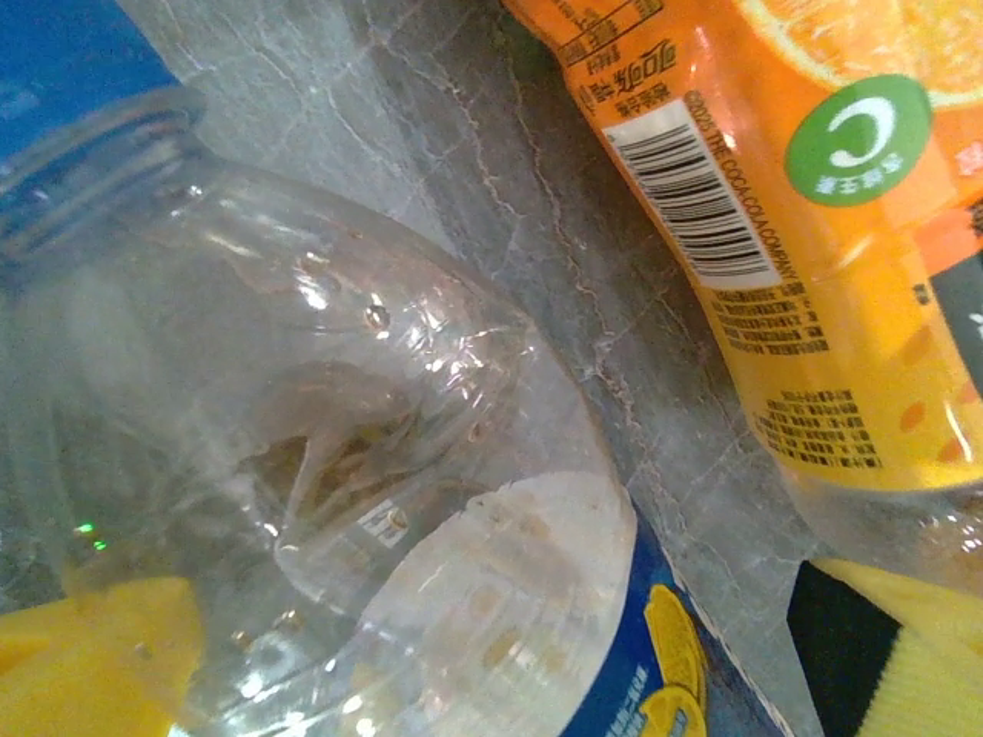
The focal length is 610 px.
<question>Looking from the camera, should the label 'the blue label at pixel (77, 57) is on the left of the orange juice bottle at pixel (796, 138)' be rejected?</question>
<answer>No.</answer>
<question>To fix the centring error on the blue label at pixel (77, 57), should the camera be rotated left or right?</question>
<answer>Left.</answer>
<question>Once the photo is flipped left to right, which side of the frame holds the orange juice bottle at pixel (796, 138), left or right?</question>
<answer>Left.</answer>
